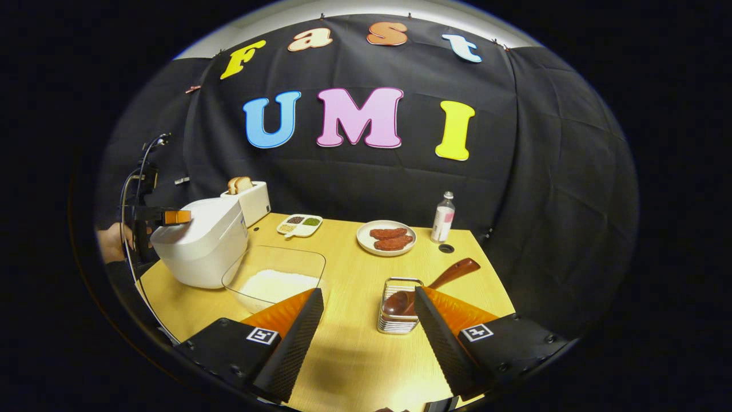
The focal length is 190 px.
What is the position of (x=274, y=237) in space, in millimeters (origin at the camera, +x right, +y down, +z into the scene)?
(-339, 112, 604)

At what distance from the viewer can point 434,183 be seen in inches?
30.83

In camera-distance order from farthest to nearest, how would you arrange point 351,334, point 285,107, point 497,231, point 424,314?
point 497,231 → point 285,107 → point 351,334 → point 424,314

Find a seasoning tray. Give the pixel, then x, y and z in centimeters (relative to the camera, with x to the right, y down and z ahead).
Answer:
(300, 225), at (-26.2, 6.4, 68.0)

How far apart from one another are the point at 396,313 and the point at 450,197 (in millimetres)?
441

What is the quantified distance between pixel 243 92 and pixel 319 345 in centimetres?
115.4

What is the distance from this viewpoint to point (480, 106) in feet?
1.99

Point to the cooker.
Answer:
(197, 240)

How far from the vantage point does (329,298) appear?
1.211ft

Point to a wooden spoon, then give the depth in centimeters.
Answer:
(443, 276), 24.0 centimeters

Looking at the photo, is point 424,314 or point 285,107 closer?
point 424,314

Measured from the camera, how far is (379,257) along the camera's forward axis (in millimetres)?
536

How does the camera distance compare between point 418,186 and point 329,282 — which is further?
point 418,186

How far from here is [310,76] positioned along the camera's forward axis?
1.947ft

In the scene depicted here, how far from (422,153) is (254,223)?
0.80 m

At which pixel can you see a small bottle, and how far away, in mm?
[443,217], 568 mm

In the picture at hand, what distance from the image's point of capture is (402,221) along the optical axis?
0.86 m

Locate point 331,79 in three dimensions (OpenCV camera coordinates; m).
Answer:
(-0.158, -0.654, 0.605)

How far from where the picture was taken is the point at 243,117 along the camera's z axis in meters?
0.65

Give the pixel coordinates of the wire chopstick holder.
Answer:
(398, 312)

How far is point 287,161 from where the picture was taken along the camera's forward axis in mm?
771

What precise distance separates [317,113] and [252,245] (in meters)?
0.66
